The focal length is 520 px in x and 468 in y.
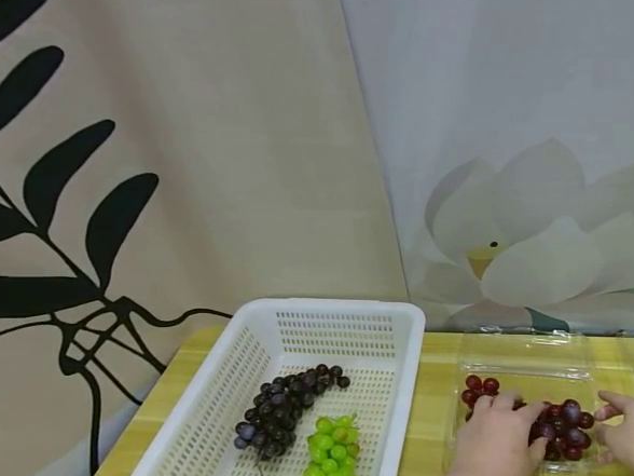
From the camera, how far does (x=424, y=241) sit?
0.653 meters

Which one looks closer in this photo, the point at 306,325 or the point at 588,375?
the point at 588,375

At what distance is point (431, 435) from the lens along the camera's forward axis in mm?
591

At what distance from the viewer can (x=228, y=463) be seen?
0.627 meters

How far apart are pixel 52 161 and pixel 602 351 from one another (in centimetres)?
72.1

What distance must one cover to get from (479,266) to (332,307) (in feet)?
0.690

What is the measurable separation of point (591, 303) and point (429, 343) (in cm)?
23.7

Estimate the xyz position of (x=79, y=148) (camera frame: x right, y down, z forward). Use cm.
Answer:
(-26.5, -11.2, 64.5)

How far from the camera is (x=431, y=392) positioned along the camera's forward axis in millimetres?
631

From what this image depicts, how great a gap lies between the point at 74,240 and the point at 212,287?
0.683 ft

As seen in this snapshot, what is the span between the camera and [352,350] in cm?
72.4

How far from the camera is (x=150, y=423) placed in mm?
739

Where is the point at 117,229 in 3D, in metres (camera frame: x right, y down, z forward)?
(-0.249, -0.010, 0.705)

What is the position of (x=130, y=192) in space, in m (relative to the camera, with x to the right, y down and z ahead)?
(-0.227, -0.061, 0.691)

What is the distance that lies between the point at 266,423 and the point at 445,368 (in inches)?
9.23

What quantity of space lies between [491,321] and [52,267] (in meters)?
0.564

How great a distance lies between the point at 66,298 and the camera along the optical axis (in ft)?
2.163

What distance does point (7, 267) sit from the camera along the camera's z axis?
1.870 feet

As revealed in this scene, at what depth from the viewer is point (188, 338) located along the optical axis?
2.800 feet
